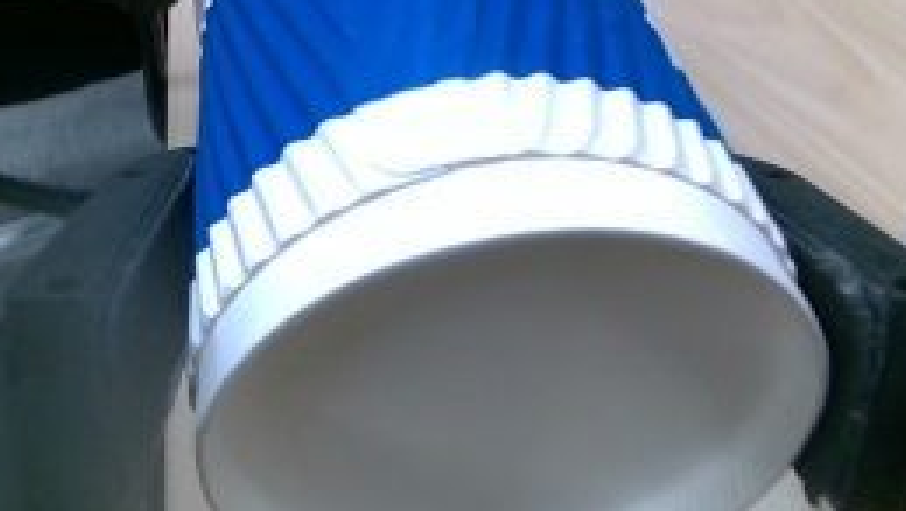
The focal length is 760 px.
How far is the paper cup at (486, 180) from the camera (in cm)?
6.5
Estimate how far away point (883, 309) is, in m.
0.062
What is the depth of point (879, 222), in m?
0.216
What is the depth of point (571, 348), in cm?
6.2
